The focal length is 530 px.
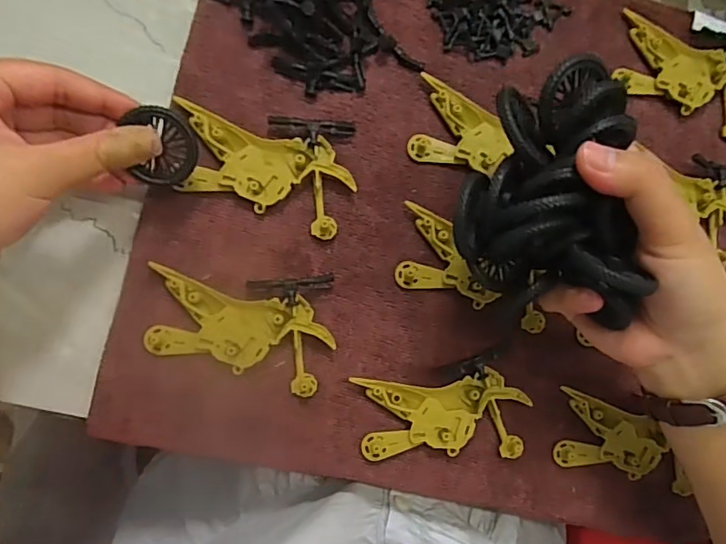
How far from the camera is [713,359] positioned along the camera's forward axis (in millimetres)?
218

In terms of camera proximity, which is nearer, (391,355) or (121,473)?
(391,355)

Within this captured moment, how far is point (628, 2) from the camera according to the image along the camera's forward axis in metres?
0.351

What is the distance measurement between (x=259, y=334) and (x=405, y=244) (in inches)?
3.99

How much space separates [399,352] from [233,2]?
223 mm

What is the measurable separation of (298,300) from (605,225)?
0.169 m

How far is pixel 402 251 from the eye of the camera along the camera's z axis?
0.322 m

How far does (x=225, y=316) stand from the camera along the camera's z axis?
0.999 feet

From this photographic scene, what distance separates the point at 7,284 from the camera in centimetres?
31.3

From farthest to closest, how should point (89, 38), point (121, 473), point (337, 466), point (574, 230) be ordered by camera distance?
point (121, 473)
point (89, 38)
point (337, 466)
point (574, 230)

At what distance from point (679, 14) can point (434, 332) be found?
0.265 metres

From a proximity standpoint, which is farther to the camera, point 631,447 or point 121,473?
point 121,473

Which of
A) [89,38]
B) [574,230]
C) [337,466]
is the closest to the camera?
[574,230]

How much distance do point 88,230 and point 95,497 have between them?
0.314m

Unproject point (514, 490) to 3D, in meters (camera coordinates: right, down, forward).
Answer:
(0.095, 0.137, 0.308)

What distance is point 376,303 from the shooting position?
31.7cm

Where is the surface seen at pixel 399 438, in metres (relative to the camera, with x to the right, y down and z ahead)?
(0.022, 0.100, 0.302)

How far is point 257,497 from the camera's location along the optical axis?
0.367 meters

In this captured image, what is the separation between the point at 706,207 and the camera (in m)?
0.333

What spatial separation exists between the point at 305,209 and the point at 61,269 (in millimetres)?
140

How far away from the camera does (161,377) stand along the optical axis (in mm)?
304

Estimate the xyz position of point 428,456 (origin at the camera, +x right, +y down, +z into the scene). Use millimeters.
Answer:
(39, 111, 302)

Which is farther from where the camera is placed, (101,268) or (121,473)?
(121,473)
